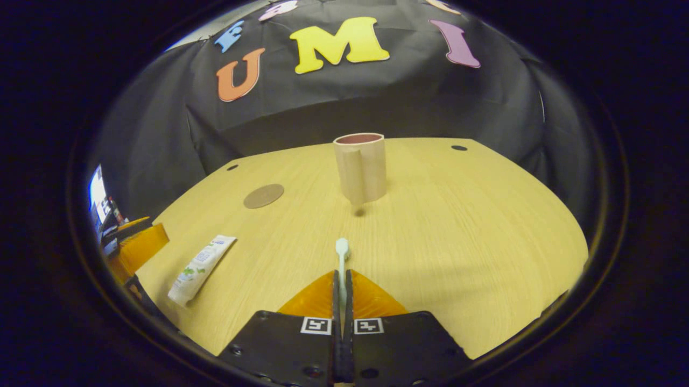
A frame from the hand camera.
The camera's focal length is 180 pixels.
- Estimate how far from the lens the cup at [361, 166] is. No need to be exact.
- 9 inches
- How far does the surface at [388, 228] lie from the point of view of this shot? No need to be exact.
- 9 inches
- what is distance between the surface at [398, 151] and the cup at [361, 166]
No need to be exact.
- 12 inches
- Next, the distance between the surface at [403, 81] and the surface at [412, 245]. No need to be exact.
- 23 inches
- What distance is the surface at [412, 245] from the camera at? No need to be exact.
- 7 inches
- How distant is the surface at [374, 185] from the surface at [251, 170]? No need to be exact.
- 18 inches
